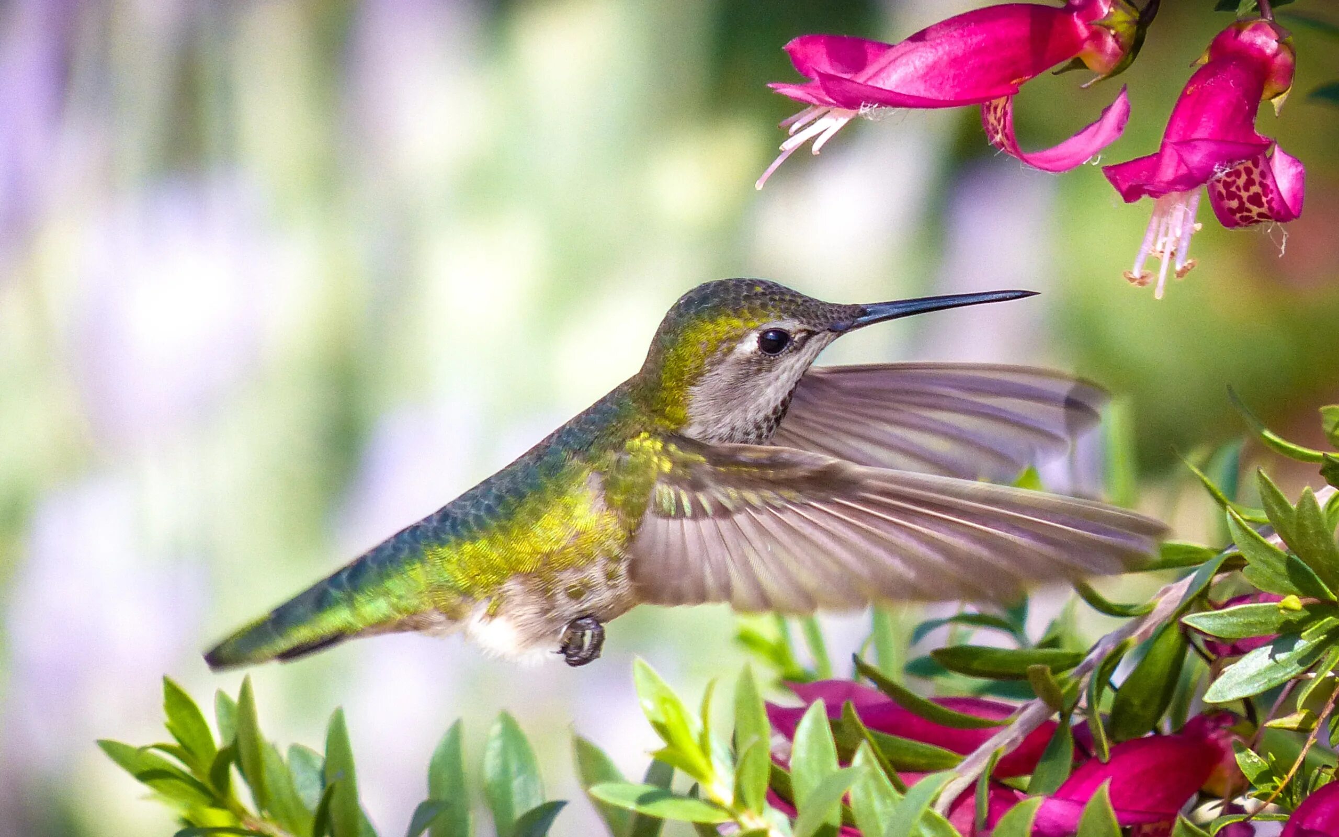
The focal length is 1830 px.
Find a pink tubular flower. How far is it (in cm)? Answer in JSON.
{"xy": [915, 723], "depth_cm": 19.3}
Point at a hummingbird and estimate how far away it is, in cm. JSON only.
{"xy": [740, 493], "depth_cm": 22.2}
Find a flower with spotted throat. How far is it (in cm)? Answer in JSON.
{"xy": [1217, 149], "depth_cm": 17.0}
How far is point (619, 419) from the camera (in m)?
0.246
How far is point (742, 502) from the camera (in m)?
0.223
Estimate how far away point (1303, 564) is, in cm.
16.5
